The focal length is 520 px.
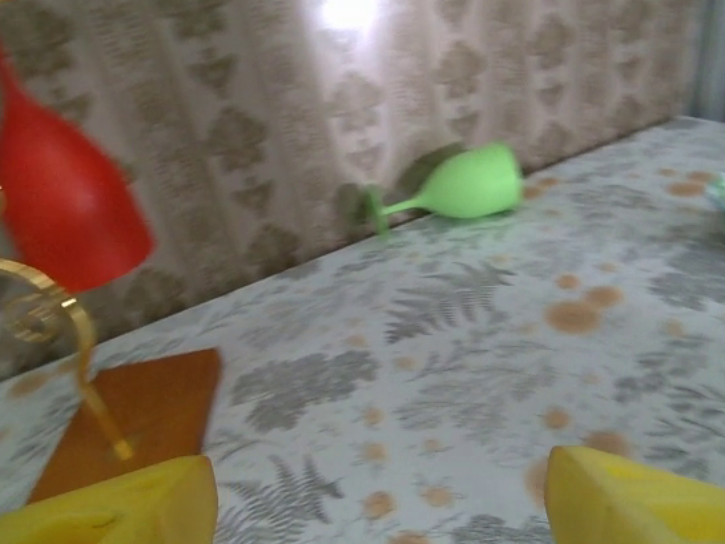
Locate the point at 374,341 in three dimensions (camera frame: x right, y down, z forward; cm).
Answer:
(1.1, 6.4, 48.0)

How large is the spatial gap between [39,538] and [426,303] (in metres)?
0.458

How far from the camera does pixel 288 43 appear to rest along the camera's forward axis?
54.3 cm

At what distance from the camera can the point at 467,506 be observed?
32.1 cm

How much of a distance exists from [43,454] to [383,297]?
13.24 inches

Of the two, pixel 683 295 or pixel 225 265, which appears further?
pixel 225 265

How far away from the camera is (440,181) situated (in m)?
0.612

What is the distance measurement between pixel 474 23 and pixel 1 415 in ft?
2.161

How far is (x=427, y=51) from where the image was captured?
60.9 cm

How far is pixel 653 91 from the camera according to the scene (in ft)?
2.563

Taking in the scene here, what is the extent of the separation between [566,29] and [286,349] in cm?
54.6

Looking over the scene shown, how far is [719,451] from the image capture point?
0.317 meters

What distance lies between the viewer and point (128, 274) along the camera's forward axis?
57.0 cm

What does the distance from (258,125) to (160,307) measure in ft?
0.774

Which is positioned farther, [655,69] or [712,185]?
[655,69]

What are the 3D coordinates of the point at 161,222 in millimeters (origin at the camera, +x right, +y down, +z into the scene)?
(-217, -53, 563)

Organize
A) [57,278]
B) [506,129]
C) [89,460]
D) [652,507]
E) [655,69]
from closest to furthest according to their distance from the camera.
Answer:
[652,507] < [57,278] < [89,460] < [506,129] < [655,69]

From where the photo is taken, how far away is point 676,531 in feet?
0.233

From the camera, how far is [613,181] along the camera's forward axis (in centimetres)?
66.0

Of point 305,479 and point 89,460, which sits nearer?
point 305,479

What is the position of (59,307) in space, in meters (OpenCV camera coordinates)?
(-0.193, 0.023, 0.330)

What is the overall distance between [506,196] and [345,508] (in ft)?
1.336

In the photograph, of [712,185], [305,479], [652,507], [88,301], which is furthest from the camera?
[88,301]
